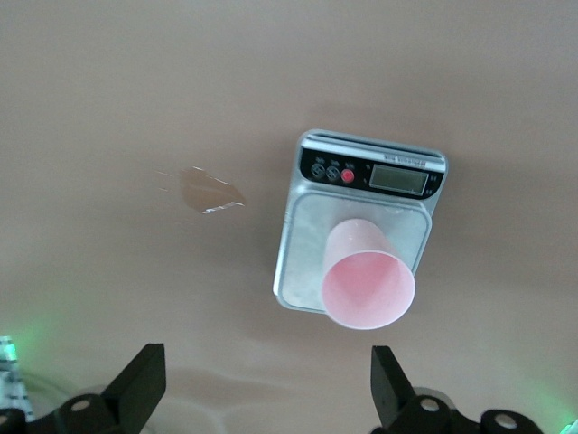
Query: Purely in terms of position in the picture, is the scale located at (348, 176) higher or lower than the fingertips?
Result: Higher
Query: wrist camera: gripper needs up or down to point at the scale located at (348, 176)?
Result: Up
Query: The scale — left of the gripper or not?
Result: No
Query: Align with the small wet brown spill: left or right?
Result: Left
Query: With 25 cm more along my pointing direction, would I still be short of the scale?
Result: No
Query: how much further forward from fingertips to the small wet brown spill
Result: 22.3 cm
